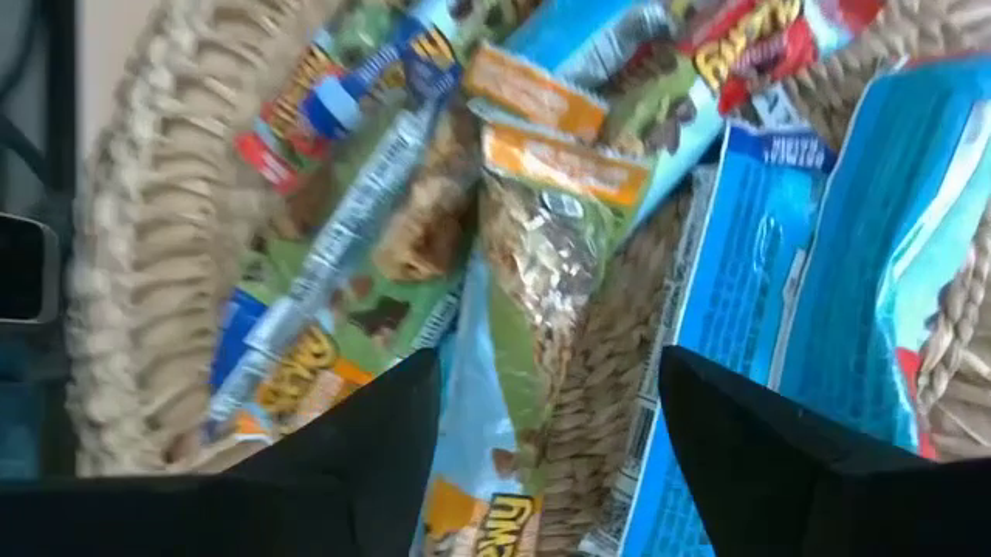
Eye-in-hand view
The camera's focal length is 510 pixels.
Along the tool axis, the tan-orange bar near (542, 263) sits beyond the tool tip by 2 cm.
